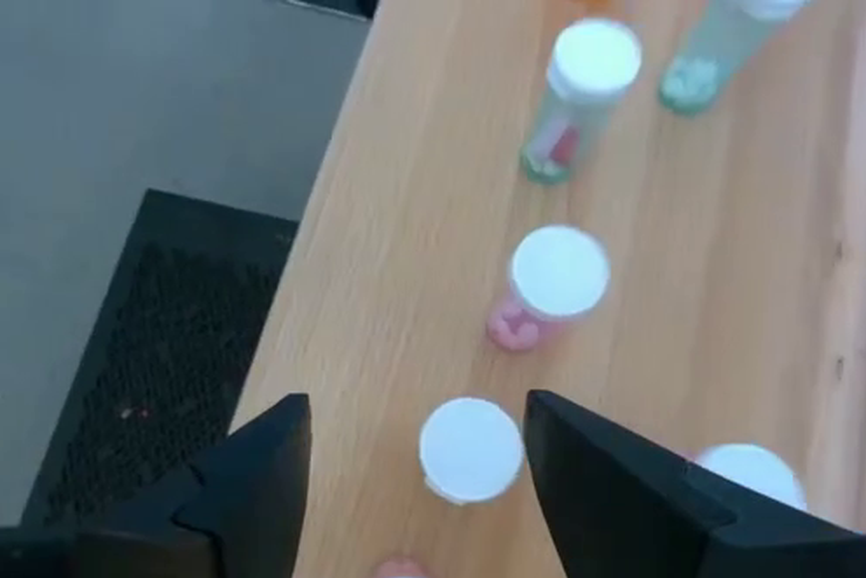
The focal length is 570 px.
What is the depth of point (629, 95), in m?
0.234
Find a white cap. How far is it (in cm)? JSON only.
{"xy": [597, 51], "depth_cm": 17.2}
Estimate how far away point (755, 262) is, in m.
0.214
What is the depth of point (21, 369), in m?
1.233
